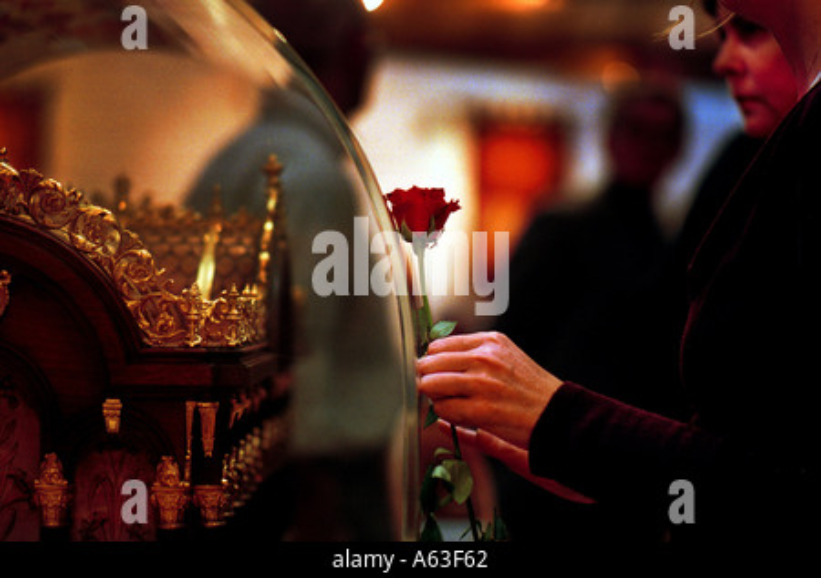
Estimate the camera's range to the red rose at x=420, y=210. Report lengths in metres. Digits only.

1.303

